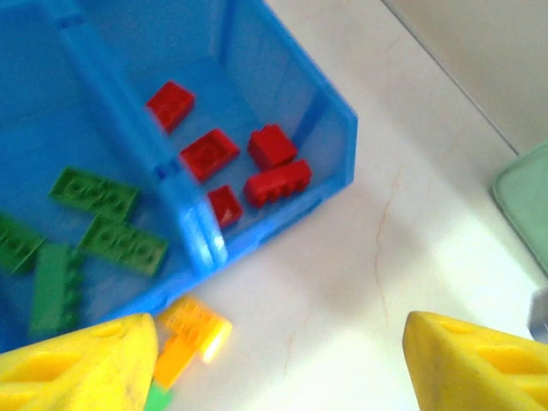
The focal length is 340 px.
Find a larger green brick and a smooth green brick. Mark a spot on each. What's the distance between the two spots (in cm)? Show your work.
Larger green brick: pixel (20, 241), depth: about 25.8 cm
Smooth green brick: pixel (54, 314), depth: about 23.9 cm
Offset across the image: about 6.4 cm
Depth offset = 25.8 - 23.9 = 1.9 cm
Distance = sqrt(offset across the image^2 + depth offset^2) = sqrt(6.4^2 + 1.9^2) = 6.7 cm
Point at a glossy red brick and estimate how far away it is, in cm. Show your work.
Location: (214, 150)
Edge pixels: (199, 138), (220, 168)
Apparent span = sqrt((220 - 199)^2 + (168 - 138)^2) = 37 px
Real span: about 3.5 cm
Distance = focal length * real span / apparent span = 340 * 3.5 / 37 = 32.2 cm
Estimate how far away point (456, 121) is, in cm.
46.0
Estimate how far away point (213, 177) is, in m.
0.339
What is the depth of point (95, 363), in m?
0.066
